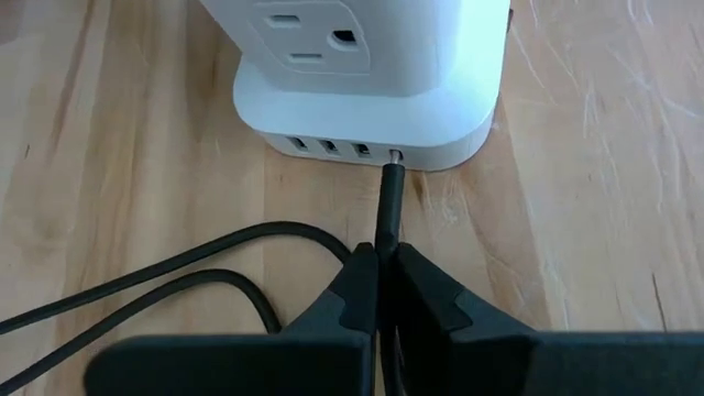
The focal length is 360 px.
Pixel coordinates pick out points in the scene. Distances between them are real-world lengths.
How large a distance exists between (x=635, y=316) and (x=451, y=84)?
0.245ft

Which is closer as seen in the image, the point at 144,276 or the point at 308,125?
the point at 308,125

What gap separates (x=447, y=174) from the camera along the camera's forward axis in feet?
0.366

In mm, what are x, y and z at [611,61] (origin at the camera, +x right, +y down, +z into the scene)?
(80, -42, 109)

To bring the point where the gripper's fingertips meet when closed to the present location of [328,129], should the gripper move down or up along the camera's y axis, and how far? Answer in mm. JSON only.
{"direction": "up", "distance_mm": 38}

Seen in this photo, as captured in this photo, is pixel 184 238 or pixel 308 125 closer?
pixel 308 125

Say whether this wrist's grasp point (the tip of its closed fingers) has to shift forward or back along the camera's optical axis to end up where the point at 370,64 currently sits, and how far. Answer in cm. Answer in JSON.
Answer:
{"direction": "back", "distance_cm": 2.6}

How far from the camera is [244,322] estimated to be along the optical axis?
0.374 ft

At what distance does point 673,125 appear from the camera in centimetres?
9.9

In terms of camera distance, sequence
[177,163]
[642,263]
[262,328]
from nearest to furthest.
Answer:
[642,263]
[262,328]
[177,163]

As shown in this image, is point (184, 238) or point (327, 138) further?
point (184, 238)

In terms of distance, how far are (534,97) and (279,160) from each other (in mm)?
87

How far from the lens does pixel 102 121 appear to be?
0.520ft

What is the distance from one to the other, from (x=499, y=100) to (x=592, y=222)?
1.80 inches

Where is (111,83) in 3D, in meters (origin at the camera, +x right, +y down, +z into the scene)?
(-0.112, -0.054, 0.165)

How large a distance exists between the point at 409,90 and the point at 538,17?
0.065 m

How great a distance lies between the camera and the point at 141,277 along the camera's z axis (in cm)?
12.7

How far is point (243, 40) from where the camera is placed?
8.7 cm

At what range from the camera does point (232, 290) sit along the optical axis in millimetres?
119

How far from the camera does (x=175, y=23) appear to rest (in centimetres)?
16.6

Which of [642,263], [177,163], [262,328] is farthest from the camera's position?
[177,163]

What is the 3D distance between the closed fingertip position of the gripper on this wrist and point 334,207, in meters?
0.024

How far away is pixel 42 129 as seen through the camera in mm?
168

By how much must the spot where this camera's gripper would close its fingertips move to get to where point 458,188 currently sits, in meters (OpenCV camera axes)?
(0.022, -0.022, 0.000)

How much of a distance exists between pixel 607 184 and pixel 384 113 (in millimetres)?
66

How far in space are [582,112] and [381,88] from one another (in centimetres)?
6.4

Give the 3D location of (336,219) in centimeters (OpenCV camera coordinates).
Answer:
(-0.5, 0.7, 11.6)
